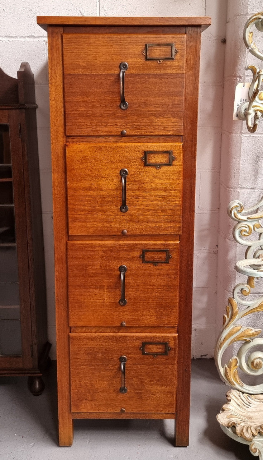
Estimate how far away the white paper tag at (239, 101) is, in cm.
177.1
